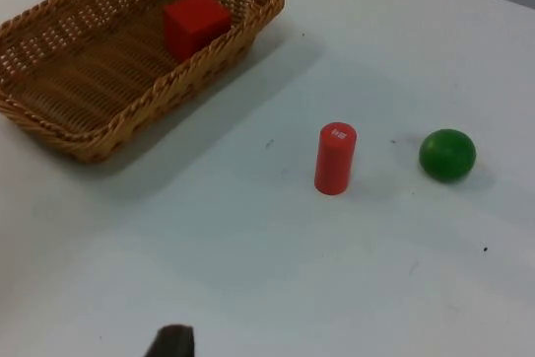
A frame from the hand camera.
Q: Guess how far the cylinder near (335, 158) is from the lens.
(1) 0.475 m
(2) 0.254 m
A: (1) 0.475 m
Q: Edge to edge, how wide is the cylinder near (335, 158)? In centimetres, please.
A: 2.8 cm.
